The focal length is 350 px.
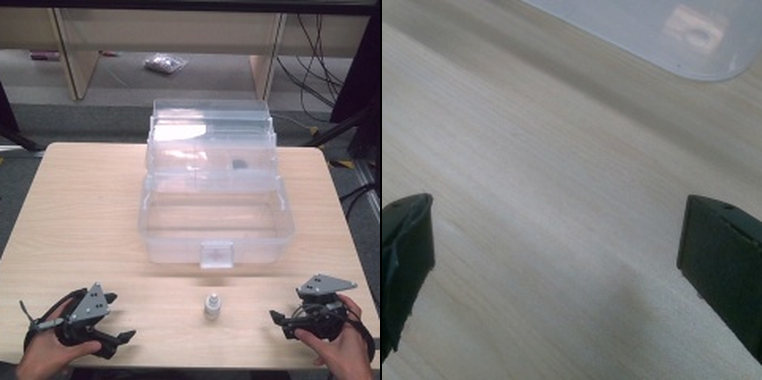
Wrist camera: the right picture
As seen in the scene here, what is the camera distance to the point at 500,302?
0.408 ft

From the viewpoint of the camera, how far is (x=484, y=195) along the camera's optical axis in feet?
0.462

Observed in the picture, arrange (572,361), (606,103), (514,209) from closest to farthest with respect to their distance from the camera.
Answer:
(572,361) < (514,209) < (606,103)

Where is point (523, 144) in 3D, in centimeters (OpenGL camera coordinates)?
(-2.2, 2.0, -15.2)

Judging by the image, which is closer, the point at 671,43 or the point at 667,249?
the point at 667,249

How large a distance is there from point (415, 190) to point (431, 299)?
0.046 metres

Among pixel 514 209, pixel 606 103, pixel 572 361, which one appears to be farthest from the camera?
pixel 606 103

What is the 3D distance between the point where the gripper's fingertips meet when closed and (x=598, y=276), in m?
0.036

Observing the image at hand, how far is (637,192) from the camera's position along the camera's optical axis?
0.479 ft

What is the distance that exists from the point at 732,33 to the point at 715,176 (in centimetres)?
8.2

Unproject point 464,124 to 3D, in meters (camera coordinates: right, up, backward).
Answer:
(-0.049, 0.030, -0.154)

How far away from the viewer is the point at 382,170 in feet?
0.466

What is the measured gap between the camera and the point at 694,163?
0.153 m

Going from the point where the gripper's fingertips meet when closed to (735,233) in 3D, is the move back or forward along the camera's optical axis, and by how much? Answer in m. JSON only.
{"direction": "back", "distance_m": 0.032}

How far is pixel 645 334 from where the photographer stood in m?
0.125

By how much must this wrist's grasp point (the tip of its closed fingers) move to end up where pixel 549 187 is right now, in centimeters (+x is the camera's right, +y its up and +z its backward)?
(-0.3, 0.7, -3.2)

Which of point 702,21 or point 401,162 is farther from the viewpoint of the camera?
point 702,21

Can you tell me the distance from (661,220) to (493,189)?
2.71 inches

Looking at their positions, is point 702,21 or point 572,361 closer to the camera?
point 572,361

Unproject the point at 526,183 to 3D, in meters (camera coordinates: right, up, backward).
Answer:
(-0.019, 0.003, -0.144)

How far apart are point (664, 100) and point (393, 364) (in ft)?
0.511

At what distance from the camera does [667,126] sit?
0.160 m

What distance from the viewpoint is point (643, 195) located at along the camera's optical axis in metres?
0.146

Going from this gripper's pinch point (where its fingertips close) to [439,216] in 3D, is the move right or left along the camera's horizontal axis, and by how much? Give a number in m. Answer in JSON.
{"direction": "left", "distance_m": 0.047}

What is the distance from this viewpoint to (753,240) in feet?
0.251

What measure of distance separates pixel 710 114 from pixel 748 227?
9.6cm

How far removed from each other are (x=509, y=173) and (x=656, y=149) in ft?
0.211
